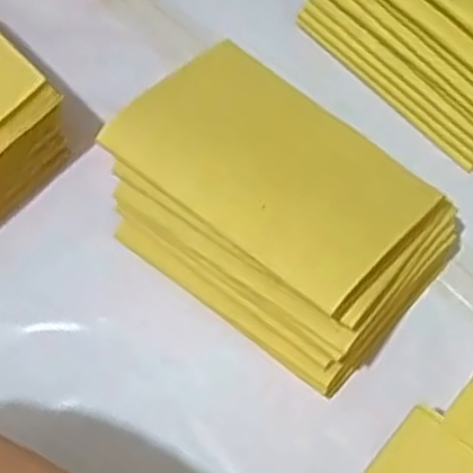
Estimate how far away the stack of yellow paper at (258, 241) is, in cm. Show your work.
Edge pixels: (124, 108), (401, 319)
True span ≈ 20.1 cm
Span in the image = √((401 − 124)² + (319 − 108)²) = 348 px
Focal length ≈ 880 px
Depth = focal length × true span / span in the image = 880 × 20.1 / 348 = 50.8 cm
